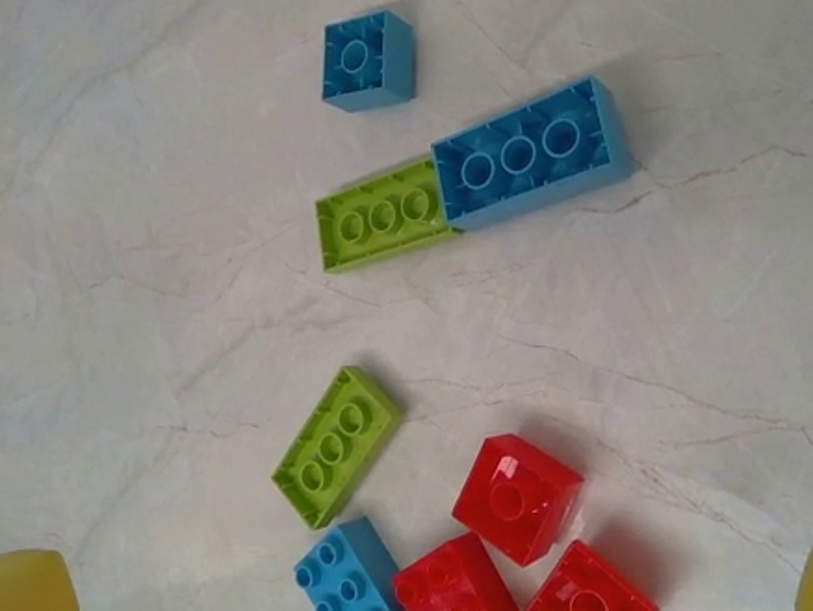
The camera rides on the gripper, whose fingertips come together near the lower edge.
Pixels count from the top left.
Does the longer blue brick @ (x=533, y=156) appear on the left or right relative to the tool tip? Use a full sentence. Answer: To bring the tool in line with the longer blue brick @ (x=533, y=156), nudge it right.
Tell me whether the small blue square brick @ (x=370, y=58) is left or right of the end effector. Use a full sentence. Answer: Relative to the gripper, the small blue square brick @ (x=370, y=58) is on the left.
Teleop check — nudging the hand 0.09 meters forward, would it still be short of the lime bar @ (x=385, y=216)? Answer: yep
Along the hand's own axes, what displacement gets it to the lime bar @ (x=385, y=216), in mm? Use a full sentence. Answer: In the end effector's own frame, reaching the lime bar @ (x=385, y=216) takes a move of 18 millimeters to the left, 25 millimeters down and 215 millimeters forward.
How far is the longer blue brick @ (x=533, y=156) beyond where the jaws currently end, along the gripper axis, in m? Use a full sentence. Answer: Counting only the direction the gripper points, the longer blue brick @ (x=533, y=156) is ahead of the jaw tips by 0.175 meters.
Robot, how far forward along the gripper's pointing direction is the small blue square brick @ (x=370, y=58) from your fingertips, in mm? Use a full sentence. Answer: Along where the gripper points, the separation between its tips and the small blue square brick @ (x=370, y=58) is 234 millimeters.
